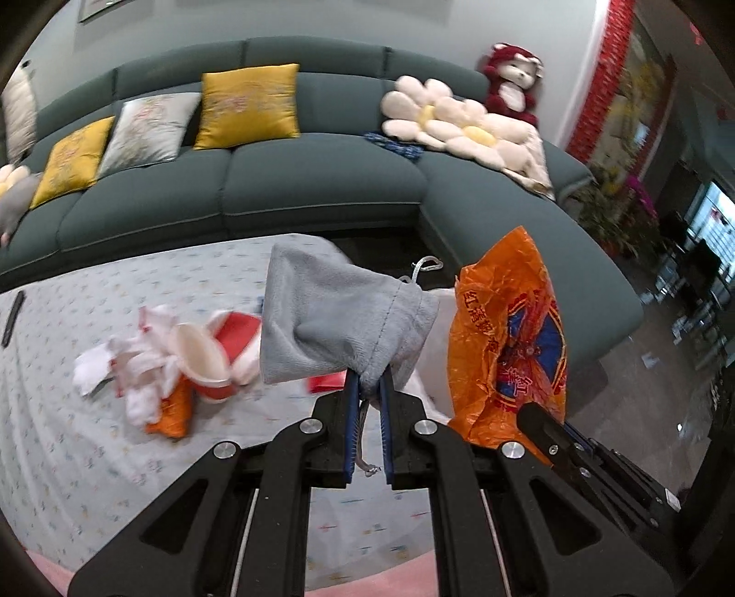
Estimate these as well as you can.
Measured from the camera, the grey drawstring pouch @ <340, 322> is 12.6 centimetres away.
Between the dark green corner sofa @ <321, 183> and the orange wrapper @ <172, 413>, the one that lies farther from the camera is the dark green corner sofa.
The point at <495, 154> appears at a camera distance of 109.5 centimetres.
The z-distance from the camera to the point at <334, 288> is 13.9 centimetres.
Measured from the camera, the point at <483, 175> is 100.2 centimetres away.
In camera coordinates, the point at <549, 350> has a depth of 13.7 centimetres.
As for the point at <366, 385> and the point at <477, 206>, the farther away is the point at <477, 206>.
